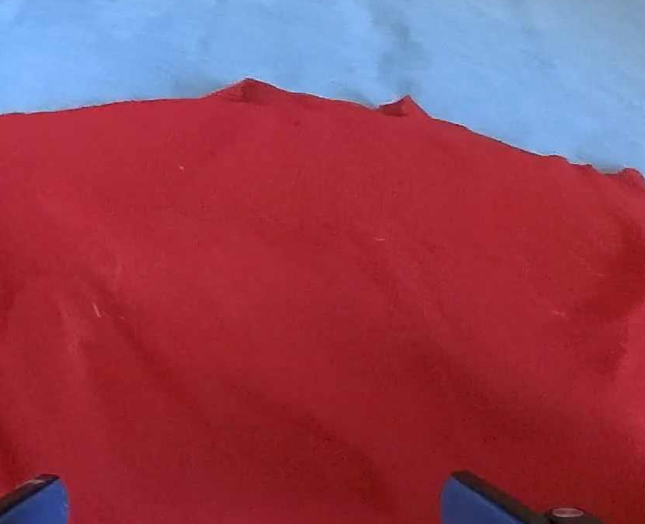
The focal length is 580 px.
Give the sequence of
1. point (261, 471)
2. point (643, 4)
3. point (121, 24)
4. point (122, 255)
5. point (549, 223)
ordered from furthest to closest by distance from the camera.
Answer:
1. point (643, 4)
2. point (121, 24)
3. point (549, 223)
4. point (122, 255)
5. point (261, 471)

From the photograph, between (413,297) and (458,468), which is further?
(413,297)

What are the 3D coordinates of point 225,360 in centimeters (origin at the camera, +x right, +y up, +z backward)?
(-3.2, -3.2, -19.1)

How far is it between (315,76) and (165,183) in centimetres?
11.7

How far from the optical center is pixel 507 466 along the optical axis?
7.28 inches

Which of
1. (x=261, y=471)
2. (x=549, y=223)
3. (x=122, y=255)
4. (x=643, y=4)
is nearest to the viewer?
(x=261, y=471)

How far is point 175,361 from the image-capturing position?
18.7cm

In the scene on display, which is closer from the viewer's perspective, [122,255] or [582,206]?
[122,255]

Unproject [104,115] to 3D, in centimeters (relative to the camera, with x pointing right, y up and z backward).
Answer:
(-9.9, 7.1, -25.5)

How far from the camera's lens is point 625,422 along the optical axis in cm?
20.3

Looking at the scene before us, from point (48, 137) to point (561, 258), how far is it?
23.5 centimetres

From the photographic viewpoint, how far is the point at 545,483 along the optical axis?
18.3cm

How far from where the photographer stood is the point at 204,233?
0.727 ft

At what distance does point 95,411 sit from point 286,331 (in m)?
0.069

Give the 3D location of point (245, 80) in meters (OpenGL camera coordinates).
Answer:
(-0.036, 0.092, -0.284)

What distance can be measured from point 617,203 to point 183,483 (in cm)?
25.2

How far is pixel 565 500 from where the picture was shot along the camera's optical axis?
0.180 meters

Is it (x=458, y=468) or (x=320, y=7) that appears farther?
(x=320, y=7)

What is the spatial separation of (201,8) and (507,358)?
27.5 centimetres

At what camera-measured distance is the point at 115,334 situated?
0.190m

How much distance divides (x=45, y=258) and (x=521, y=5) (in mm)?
412

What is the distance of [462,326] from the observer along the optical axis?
215 millimetres

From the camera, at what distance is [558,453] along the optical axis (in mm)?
191
